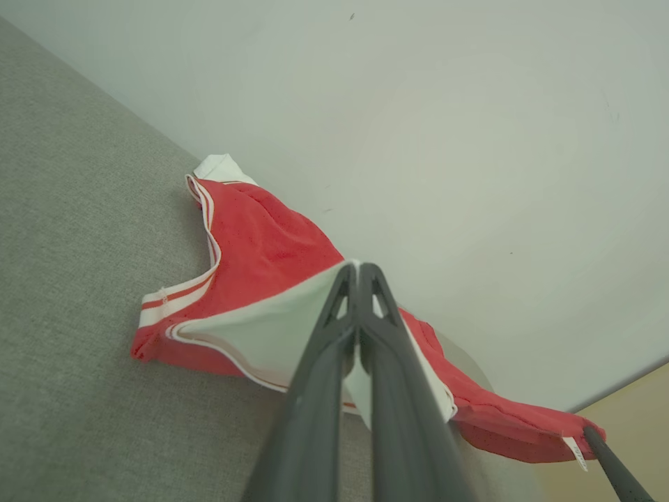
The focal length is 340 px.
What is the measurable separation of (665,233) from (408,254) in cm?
63.2

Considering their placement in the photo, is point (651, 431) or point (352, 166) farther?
point (651, 431)

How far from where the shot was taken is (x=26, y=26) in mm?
452

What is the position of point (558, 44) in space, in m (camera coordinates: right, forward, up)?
(0.369, 0.531, 0.343)

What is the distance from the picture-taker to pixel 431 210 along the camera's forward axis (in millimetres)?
670

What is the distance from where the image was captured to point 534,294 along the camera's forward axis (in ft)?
2.63

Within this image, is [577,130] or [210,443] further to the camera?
[577,130]

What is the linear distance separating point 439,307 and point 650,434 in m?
0.75

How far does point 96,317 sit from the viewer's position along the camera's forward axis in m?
0.20

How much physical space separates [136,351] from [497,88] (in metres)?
0.64

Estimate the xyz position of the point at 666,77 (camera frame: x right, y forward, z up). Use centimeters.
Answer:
(59.7, 55.1, 31.5)

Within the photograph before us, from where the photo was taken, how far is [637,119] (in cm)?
59.1

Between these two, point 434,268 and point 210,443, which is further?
point 434,268

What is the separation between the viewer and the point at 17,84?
0.29m

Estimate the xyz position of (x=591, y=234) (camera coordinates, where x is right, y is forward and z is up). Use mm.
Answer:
(585, 718, 38)

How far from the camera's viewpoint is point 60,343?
0.18 meters

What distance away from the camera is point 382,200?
652 millimetres

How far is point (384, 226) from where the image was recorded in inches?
26.73

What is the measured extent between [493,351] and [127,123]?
0.94m

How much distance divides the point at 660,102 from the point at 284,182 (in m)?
0.71

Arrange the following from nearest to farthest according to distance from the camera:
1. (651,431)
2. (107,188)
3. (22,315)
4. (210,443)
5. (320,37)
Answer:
1. (22,315)
2. (210,443)
3. (107,188)
4. (320,37)
5. (651,431)

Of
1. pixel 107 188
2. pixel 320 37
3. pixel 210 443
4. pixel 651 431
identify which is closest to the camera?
pixel 210 443

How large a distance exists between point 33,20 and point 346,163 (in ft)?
1.57
